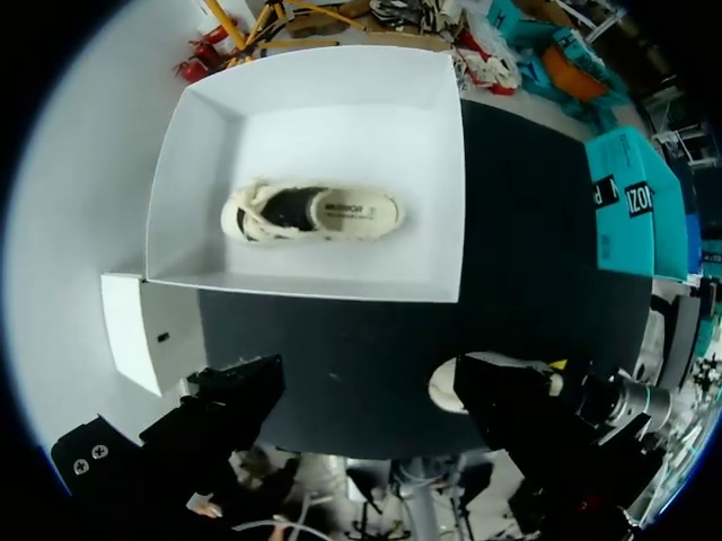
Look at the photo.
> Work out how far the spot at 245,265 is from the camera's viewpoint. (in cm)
Approximately 35.0 cm
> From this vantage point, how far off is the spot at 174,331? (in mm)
Approximately 673 mm
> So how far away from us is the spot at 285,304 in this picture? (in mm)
Approximately 352 mm
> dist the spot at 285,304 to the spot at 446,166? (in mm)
Approximately 296 mm
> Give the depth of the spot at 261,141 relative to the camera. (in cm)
Approximately 33.0 cm
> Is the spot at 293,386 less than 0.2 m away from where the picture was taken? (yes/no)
No
